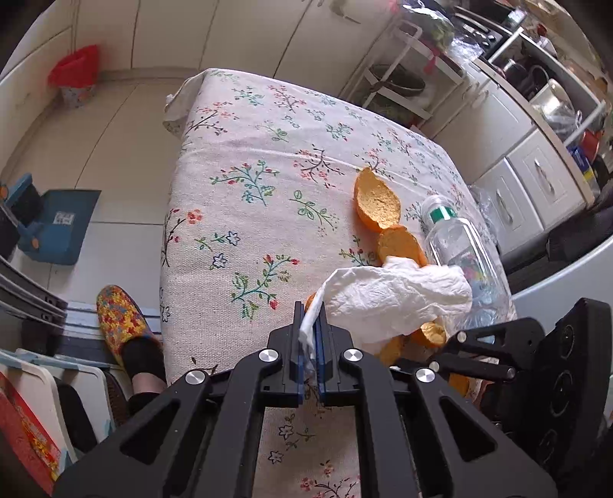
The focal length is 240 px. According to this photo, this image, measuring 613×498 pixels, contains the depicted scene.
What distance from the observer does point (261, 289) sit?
0.141 meters

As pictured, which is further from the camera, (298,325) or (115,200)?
(115,200)

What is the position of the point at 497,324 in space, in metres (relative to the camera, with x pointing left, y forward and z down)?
(-0.134, 0.118, 0.052)

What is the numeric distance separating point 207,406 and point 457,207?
41.0 cm

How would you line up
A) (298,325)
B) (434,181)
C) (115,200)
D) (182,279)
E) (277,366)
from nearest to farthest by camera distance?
(277,366) → (298,325) → (182,279) → (434,181) → (115,200)

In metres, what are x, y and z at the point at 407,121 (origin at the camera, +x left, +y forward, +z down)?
(-0.514, 0.980, -0.642)

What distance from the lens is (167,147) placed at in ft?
2.098

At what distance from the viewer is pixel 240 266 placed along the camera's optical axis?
142 millimetres

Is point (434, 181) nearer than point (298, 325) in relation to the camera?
No

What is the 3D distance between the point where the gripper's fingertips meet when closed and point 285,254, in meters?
0.045

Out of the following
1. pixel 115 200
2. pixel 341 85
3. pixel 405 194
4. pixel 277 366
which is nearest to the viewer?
pixel 277 366

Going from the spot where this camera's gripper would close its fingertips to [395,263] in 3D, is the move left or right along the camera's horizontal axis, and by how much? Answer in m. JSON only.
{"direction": "right", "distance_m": 0.058}

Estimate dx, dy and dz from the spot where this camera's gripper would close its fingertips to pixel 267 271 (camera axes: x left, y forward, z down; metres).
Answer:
(0.023, 0.018, -0.021)

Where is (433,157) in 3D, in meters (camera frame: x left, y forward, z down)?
(-0.243, 0.375, -0.174)

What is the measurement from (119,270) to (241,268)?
1.671 ft

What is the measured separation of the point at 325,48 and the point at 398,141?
2.889 ft

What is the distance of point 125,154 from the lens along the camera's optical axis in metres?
0.561

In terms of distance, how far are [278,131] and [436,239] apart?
7.42 inches

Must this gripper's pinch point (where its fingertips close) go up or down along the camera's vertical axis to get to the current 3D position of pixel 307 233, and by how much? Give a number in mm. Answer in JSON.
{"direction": "up", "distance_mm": 47}

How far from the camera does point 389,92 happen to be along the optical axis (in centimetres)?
80.8

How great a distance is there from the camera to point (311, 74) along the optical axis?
926mm

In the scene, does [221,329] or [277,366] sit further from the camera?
[221,329]

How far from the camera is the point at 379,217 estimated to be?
197 millimetres

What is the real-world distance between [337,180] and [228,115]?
0.124m

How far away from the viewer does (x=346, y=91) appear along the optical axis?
1015mm

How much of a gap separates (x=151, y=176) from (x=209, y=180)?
1.974ft

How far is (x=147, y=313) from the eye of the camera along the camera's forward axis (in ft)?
1.431
